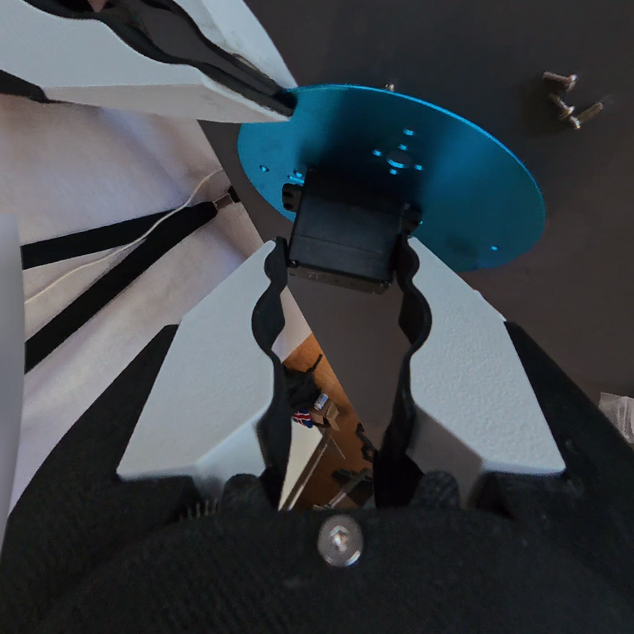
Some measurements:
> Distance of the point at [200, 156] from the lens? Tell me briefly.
29.6 cm.
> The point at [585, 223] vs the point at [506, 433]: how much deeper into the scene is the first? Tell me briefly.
7.0 cm, approximately.
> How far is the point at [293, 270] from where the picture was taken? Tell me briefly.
Close to 14.2 cm.
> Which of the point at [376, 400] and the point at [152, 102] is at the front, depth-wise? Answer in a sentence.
That's the point at [152, 102].
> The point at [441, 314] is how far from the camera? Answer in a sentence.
I'd estimate 9.4 cm.
